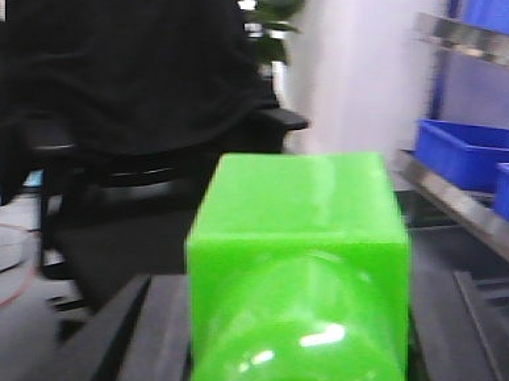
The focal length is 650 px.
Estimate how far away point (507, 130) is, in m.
2.420
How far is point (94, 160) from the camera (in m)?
1.554
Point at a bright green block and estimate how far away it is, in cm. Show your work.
Position in the image: (299, 239)
Edge pixels: (191, 313), (408, 313)
Span in pixels = 408 − 191 = 217 px
Actual span ≈ 2.9 cm
Distance from the camera = focal length × actual span ÷ span in pixels = 650 × 2.9 ÷ 217 = 8.7 cm
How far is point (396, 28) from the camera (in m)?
2.384
